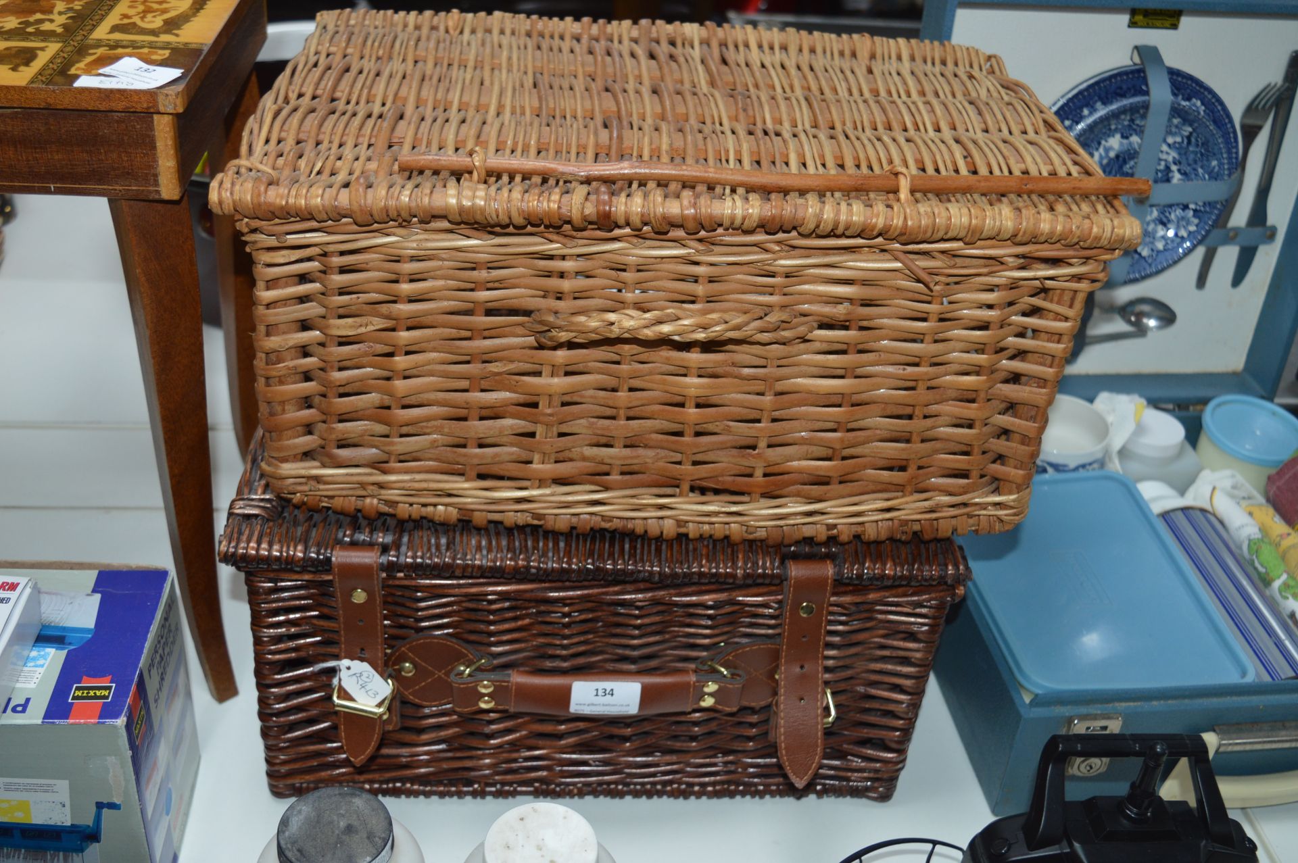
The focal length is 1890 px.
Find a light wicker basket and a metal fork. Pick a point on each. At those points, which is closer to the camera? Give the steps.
Light wicker basket: pixel (665, 278), depth: about 100.6 cm
Metal fork: pixel (1246, 142), depth: about 140.0 cm
Comparison: 100.6 < 140.0
Answer: light wicker basket
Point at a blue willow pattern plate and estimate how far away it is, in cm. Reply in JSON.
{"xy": [1179, 152], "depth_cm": 138.5}
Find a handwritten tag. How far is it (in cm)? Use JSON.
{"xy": [130, 76], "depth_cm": 102.8}
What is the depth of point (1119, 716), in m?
1.159
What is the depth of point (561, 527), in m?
1.069
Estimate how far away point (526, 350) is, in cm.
102.1
